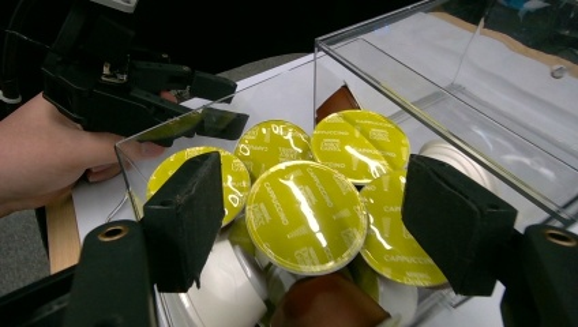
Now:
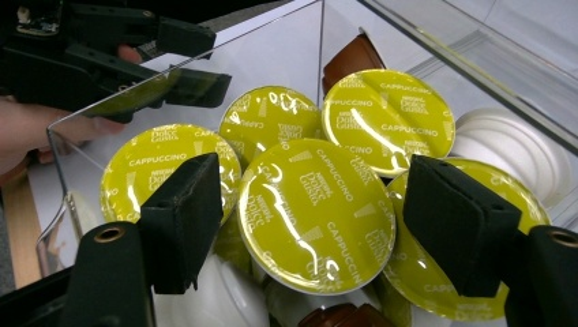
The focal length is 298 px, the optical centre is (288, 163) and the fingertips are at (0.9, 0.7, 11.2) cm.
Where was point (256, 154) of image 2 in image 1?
[262, 171]
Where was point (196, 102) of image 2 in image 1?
[220, 134]
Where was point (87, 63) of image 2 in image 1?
[146, 102]
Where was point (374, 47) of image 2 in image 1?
[352, 94]
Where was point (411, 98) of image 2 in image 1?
[377, 130]
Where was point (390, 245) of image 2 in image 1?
[361, 240]
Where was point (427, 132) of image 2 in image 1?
[387, 154]
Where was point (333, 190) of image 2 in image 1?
[317, 198]
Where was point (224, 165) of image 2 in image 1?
[236, 176]
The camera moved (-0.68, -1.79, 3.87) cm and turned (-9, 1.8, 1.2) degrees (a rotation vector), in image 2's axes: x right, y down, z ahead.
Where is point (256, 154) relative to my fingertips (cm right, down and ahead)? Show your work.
In image 1: (262, 171)
Lens distortion: small
Without the rotation = (262, 171) rotated by (9, -1.8, -1.2) degrees = (252, 125)
Shift in y = 125 - 154 = -29 px
Pixels from centre = 125 - 163 = -38 px
Depth = (focal length * move down - pixels from centre * move ahead) / shift = (298 * (-1.79) - (-38) * 3.87) / (-29) = (-533.42 - (-147.06)) / (-29) = -386.36 / (-29) = 13.3 cm
Right of the camera = (x - centre x) * depth / focal length = (256 - 288) * 13.3 / 298 = -1.4 cm
Down from the camera = (y - centre y) * depth / focal length = (154 - 163) * 13.3 / 298 = -0.4 cm
From the fingertips = (right, down, depth) - fingertips = (-1.4, -0.4, 13.3) - (0.9, 0.7, 11.2) = (-2.3, -1.1, 2.1) cm
Between the fingers? no
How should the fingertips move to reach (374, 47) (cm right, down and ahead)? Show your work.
In image 1: (352, 94)
Lens distortion: small
Without the rotation = (352, 94) rotated by (9, -1.8, -1.2) degrees = (343, 42)
Shift in x = 343 - 374 = -31 px
Pixels from centre = 343 - 288 = 55 px
Depth = (focal length * move right - pixels from centre * move ahead) / shift = (298 * (-0.68) - 55 * 3.87) / (-31) = (-202.64 - 212.85) / (-31) = -415.49 / (-31) = 13.4 cm
Right of the camera = (x - centre x) * depth / focal length = (374 - 288) * 13.4 / 298 = 3.9 cm
Down from the camera = (y - centre y) * depth / focal length = (47 - 163) * 13.4 / 298 = -5.2 cm
From the fingertips = (right, down, depth) - fingertips = (3.9, -5.2, 13.4) - (0.9, 0.7, 11.2) = (3.0, -5.9, 2.2) cm
Between the fingers? no
